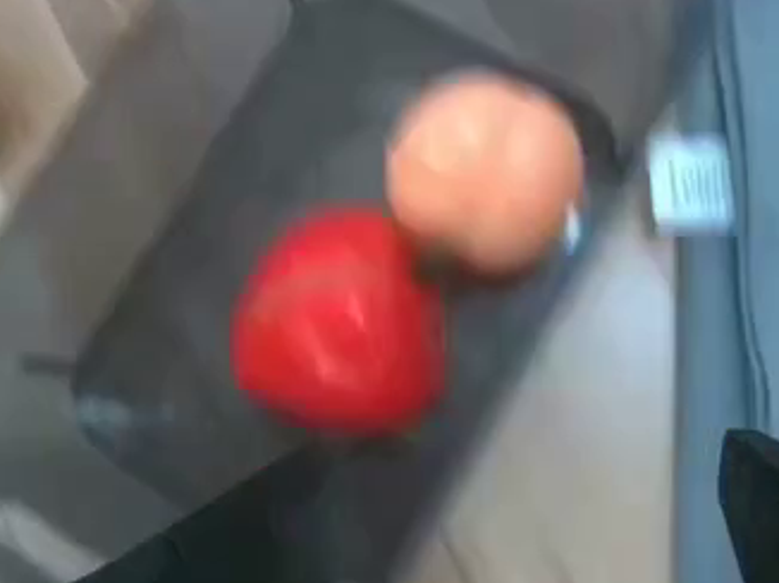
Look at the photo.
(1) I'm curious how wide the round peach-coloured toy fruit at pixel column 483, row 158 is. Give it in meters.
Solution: 0.052 m
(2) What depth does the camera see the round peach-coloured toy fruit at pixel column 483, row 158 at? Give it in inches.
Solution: 7.8 in
